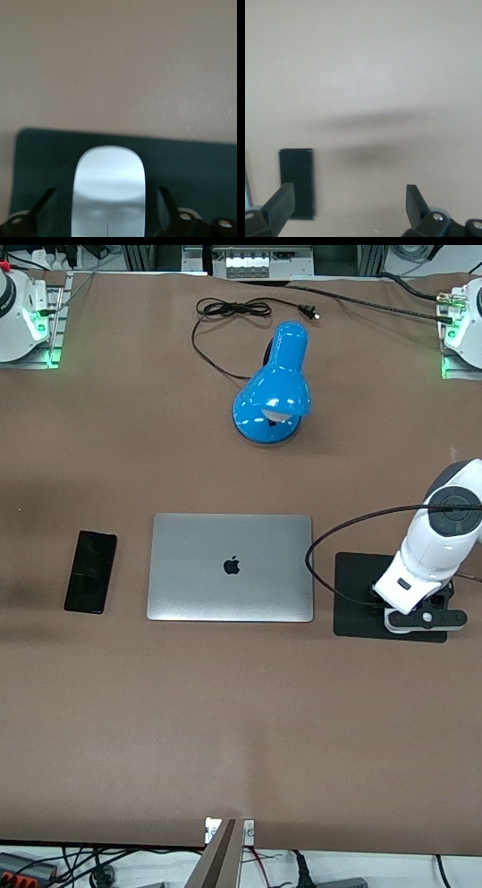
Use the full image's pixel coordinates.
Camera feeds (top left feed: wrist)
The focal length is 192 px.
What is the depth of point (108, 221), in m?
0.154
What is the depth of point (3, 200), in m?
0.172
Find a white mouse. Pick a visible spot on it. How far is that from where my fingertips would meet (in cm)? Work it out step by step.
Where the fingertips would meet: at (108, 193), depth ≈ 16.4 cm
White mouse: at (108, 167), depth ≈ 15.9 cm
Ahead = object depth - fingertip depth = 15.9 - 16.4 = -0.5 cm
Right of the fingertips ≈ 0.0 cm
Down from the fingertips ≈ -2.3 cm
Distance = sqrt(ahead^2 + right^2 + down^2) = sqrt((-0.5)^2 + 0.0^2 + (-2.3)^2) = 2.4 cm
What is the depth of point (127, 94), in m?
0.170
